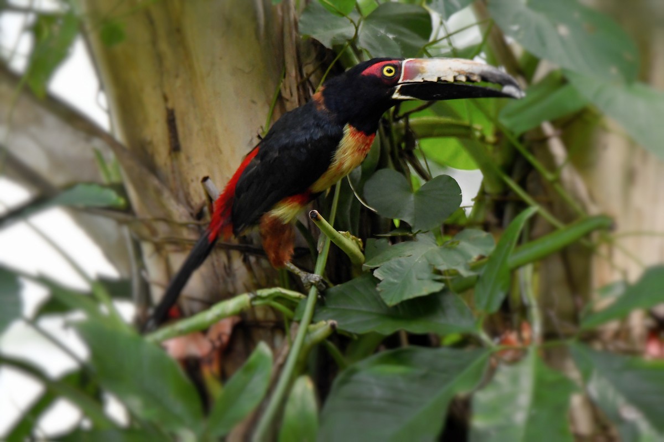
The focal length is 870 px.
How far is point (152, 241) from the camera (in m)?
0.687
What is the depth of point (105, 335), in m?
0.602
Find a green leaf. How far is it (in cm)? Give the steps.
Position in the image: (389, 320)
Opposite edges: (318, 304), (474, 319)
Size in the image = √((474 - 318)² + (319 - 304)²) = 157 px
Real size ≈ 12.5 cm
Depth = focal length × real size / size in the image = 870 × 12.5 / 157 = 69.3 cm
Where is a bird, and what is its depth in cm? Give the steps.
Position in the image: (325, 150)
Opposite edges: (152, 315), (471, 60)
Size in the image = √((471 - 152)² + (315 - 60)²) = 408 px
Real size ≈ 32.6 cm
Depth = focal length × real size / size in the image = 870 × 32.6 / 408 = 69.5 cm
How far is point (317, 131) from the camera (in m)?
0.702
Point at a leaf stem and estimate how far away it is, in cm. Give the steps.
Position in the image: (223, 312)
Opposite edges: (145, 337), (303, 295)
Size in the image = √((303 - 145)² + (337 - 295)²) = 163 px
Real size ≈ 12.5 cm
Depth = focal length × real size / size in the image = 870 × 12.5 / 163 = 66.7 cm
